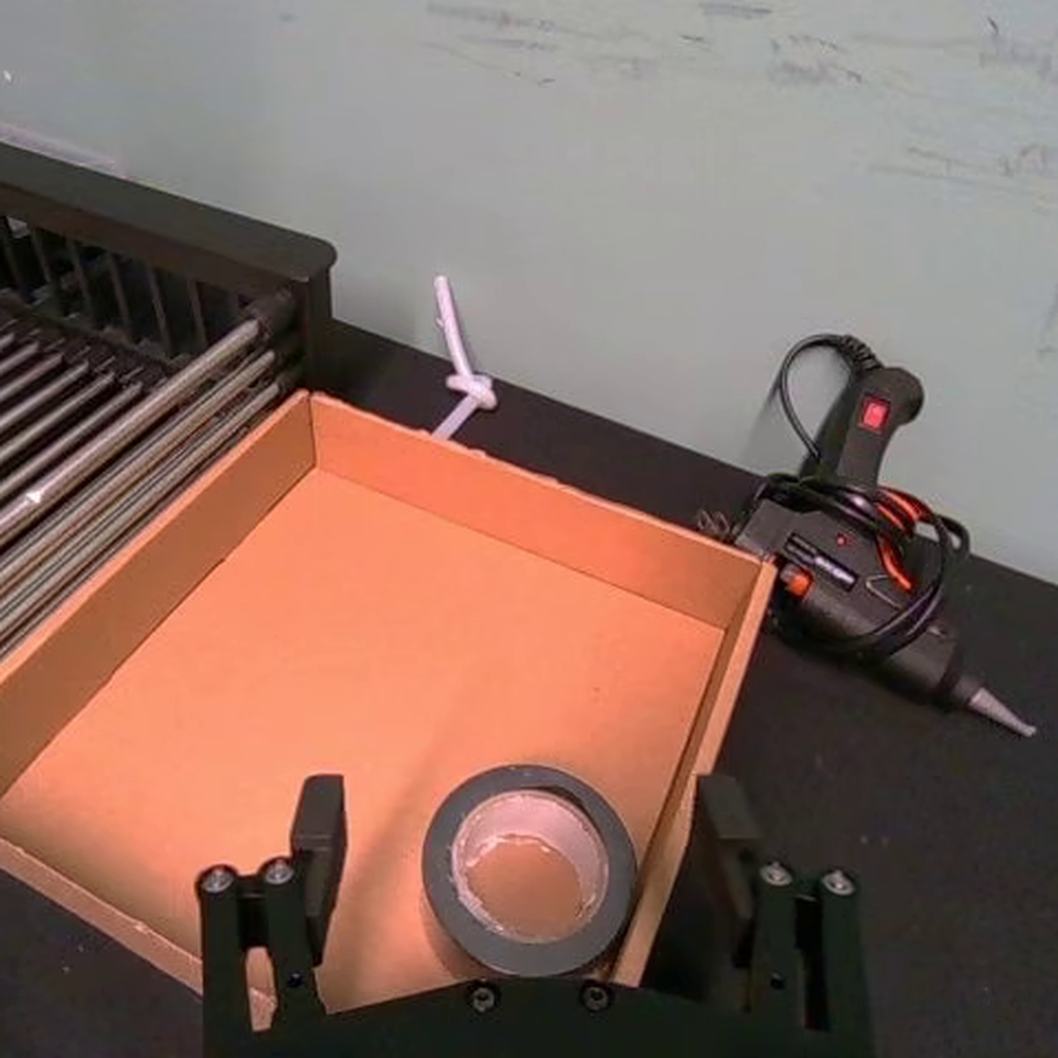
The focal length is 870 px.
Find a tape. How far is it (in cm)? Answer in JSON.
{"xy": [525, 854], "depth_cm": 26.7}
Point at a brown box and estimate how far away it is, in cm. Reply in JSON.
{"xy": [389, 607], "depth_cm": 33.2}
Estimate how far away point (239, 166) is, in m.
0.45
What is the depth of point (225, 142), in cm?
43.9
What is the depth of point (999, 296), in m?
0.32
